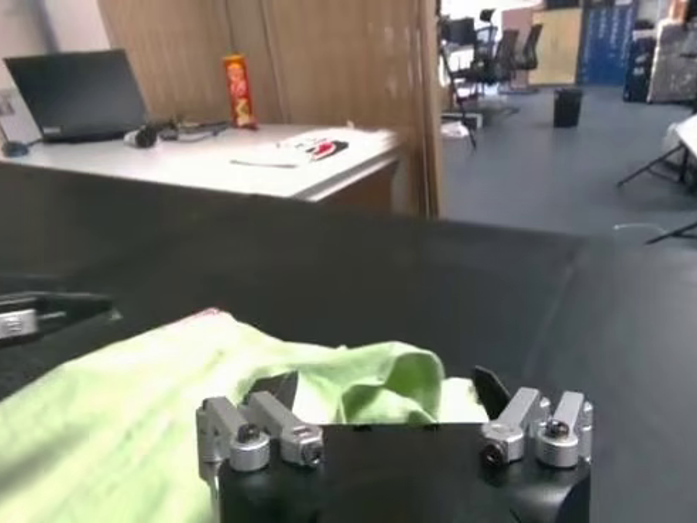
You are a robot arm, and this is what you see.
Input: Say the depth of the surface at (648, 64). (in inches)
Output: 212.1
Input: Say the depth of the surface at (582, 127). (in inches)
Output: 177.0
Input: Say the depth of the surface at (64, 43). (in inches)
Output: 121.0
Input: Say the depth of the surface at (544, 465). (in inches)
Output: 5.6
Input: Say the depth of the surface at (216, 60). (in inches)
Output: 65.2
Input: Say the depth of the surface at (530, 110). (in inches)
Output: 218.1
